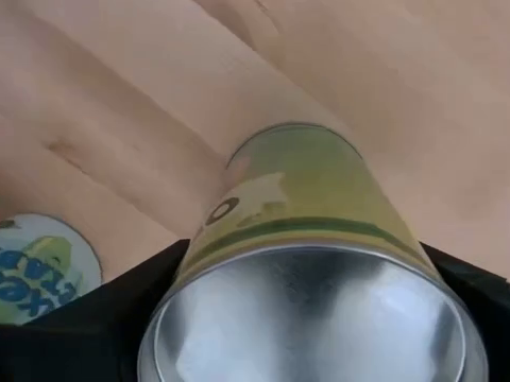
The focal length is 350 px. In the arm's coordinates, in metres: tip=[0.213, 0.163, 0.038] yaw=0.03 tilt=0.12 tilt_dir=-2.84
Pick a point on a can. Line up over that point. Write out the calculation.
Can: pixel (21, 268)
Spot straight below the gripper: (299, 252)
Error right in the picture ≈ -0.117 m
Error up in the picture ≈ -0.027 m
Picture right, in the arm's axes = (cos(yaw), sin(yaw)) = (cos(0.03), sin(0.03)) = (1.000, 0.030)
Picture up, in the arm's axes = (-sin(yaw), cos(yaw)) = (-0.030, 1.000)
Move = error right · picture right + error up · picture up = -0.117 · (1.000, 0.030) + (-0.027) · (-0.030, 1.000) = (-0.116, -0.031) m
Goal = tip + move = (0.213, 0.163) + (-0.116, -0.031) = (0.097, 0.132) m
Length of the move = √((-0.116)² + (-0.031)²) = 0.120 m
Lined up to begin with (within 0.02 m)? 0.120 ≥ 0.02, so no
